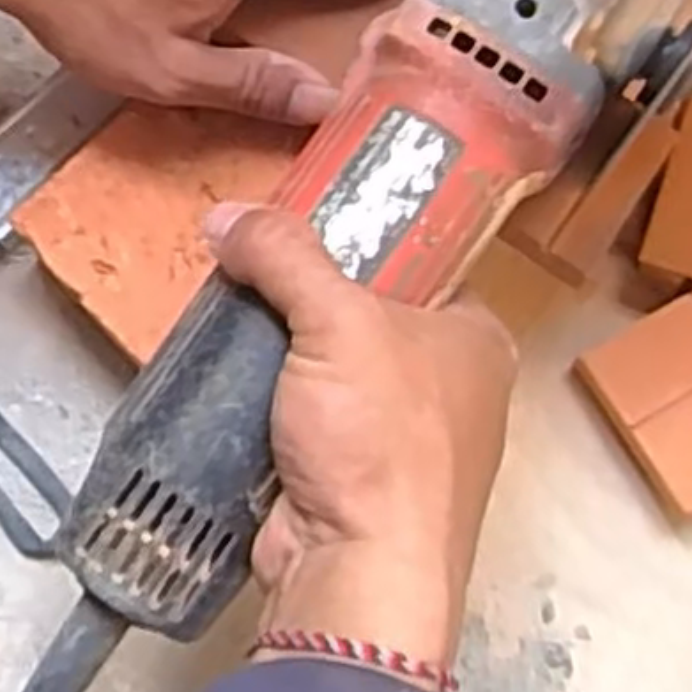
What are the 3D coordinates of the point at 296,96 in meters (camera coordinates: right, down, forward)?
(-0.016, -0.083, 0.402)

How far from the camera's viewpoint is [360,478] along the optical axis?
0.300 meters

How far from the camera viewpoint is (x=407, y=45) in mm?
344

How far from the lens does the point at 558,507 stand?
45.8cm

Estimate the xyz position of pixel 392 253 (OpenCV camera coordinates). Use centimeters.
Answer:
(1.2, -2.5, 33.4)

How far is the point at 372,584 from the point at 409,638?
0.047ft

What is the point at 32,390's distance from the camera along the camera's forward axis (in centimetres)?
45.7

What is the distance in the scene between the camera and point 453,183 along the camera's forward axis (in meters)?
0.337

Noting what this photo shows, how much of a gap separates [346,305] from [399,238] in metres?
0.036

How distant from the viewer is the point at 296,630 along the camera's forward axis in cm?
30.2

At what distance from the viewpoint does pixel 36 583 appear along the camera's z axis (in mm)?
443

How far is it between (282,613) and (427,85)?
0.147 meters

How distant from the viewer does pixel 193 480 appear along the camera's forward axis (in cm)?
32.5

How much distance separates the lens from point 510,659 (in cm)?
44.6

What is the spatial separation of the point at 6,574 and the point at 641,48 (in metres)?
0.280

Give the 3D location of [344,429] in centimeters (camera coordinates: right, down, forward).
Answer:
(-0.1, 2.0, 30.1)

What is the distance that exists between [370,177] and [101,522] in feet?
0.384
